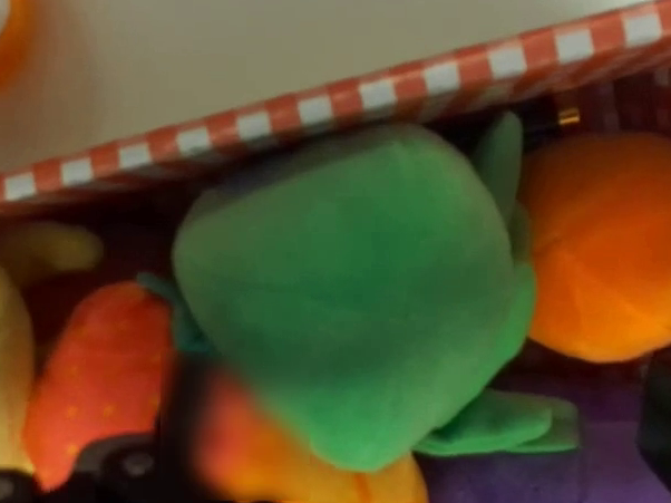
Q1. Vertically in the frame, which direction is the green plush toy located at x=347, y=277 from the strawberry located at x=101, y=378: down or up? Answer in JSON.
A1. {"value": "up"}

Q2. To put the purple toy located at x=555, y=501 at the orange toy located at x=620, y=243, which way in the frame must it move? Answer with up or down. Answer in JSON.
A2. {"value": "up"}

Q3. Check this for me: is the green plush toy located at x=347, y=277 wider than 4 cm? Answer in JSON.
A3. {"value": true}

Q4. Look at the purple toy located at x=555, y=501: is the green plush toy located at x=347, y=277 to its left or its right in the photo? Answer in JSON.
A4. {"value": "left"}

Q5. Assuming the camera doesn't move, which way should the strawberry located at x=101, y=378 be pushed sideways so it sits in the horizontal centre of the image? Answer in JSON.
A5. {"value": "right"}

Q6. In the photo, does the green plush toy located at x=347, y=277 lie right or left of the orange toy located at x=620, y=243? Answer in JSON.
A6. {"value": "left"}

